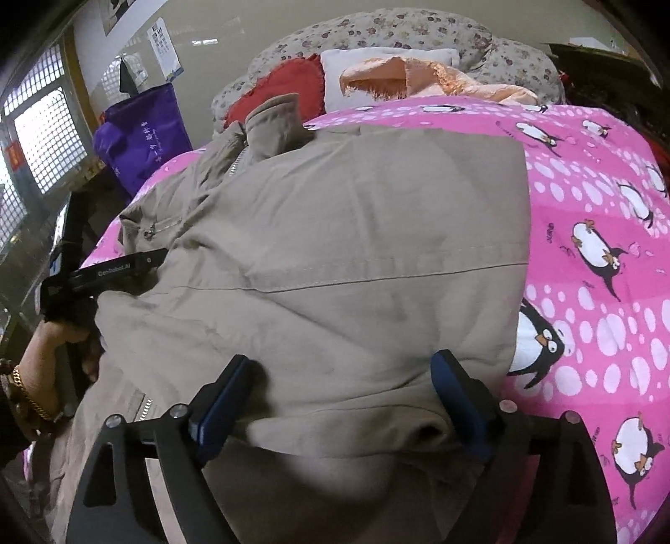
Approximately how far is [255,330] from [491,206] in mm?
130

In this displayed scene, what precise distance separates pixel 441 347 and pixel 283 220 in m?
0.105

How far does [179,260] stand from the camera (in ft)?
0.627

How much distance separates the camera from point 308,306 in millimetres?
120

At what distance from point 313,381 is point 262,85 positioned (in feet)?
2.876

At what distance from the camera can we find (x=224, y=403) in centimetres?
7.9

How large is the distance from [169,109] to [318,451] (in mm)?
824

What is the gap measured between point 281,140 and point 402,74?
1.508 ft

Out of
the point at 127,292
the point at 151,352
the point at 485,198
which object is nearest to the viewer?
the point at 485,198

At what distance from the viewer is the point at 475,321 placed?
0.325 feet

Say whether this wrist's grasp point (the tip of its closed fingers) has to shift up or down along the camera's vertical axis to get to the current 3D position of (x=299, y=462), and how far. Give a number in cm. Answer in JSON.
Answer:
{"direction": "down", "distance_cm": 3.6}

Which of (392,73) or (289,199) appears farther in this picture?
(392,73)

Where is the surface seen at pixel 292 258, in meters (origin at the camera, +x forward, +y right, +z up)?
(0.128, -0.024, 0.014)

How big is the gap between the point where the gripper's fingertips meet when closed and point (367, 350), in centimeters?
2.7

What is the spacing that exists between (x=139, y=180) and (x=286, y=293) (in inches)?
28.04

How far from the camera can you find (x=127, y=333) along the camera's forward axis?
0.456 feet

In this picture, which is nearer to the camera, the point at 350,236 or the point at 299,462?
the point at 299,462

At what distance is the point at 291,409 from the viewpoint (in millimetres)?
101

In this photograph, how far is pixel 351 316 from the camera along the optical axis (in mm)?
112

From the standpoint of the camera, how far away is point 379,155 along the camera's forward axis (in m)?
0.128

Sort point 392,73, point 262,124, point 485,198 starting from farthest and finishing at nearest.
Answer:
point 392,73 → point 262,124 → point 485,198

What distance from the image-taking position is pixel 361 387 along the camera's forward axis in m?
0.100

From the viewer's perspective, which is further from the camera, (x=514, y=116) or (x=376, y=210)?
(x=514, y=116)

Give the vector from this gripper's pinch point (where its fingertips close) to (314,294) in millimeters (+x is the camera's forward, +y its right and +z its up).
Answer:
(-9, -13, 33)

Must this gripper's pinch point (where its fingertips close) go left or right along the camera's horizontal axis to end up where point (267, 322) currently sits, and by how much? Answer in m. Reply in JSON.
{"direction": "left", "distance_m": 0.037}

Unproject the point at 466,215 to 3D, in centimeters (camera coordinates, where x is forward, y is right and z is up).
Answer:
(10.3, 5.7, 3.2)

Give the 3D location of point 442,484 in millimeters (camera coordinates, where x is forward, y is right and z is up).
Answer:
(74, 41, -79)
